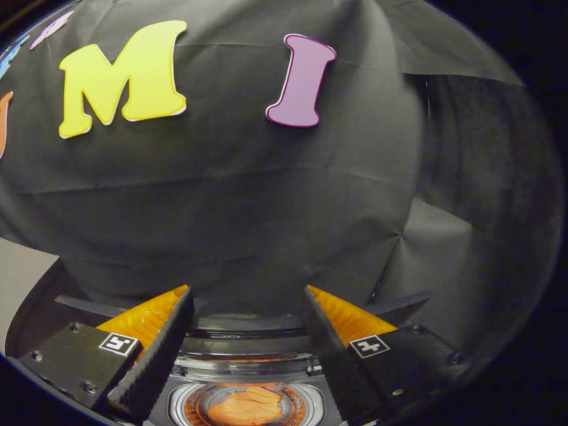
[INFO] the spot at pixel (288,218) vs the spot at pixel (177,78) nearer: spot at pixel (177,78)
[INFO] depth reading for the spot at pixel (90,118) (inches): 10.8
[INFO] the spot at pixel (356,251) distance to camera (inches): 24.6
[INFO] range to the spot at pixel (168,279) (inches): 25.1
